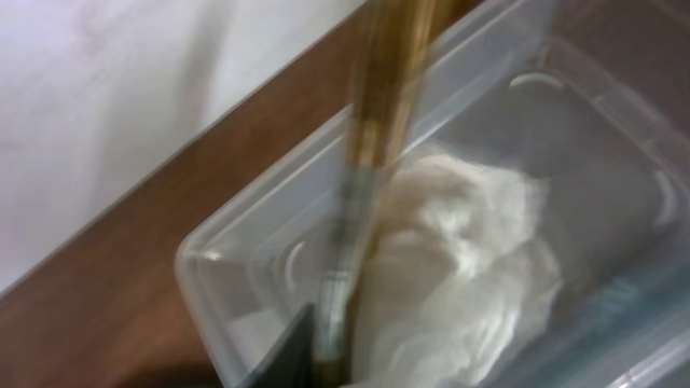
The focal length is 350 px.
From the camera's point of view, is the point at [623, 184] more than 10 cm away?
Yep
